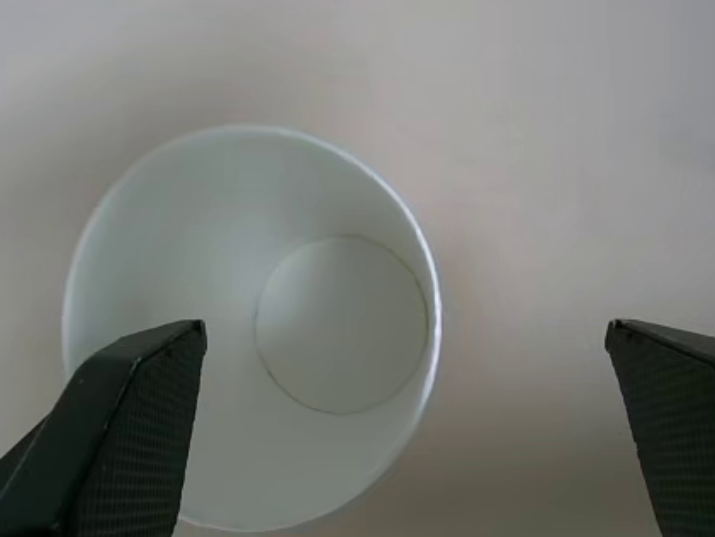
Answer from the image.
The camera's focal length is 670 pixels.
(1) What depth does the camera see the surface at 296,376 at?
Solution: 20.1cm
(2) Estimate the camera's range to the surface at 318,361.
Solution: 20.0cm
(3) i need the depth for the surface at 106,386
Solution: 7.1cm
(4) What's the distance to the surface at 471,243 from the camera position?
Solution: 20.2cm
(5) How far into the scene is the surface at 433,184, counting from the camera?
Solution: 20.4cm
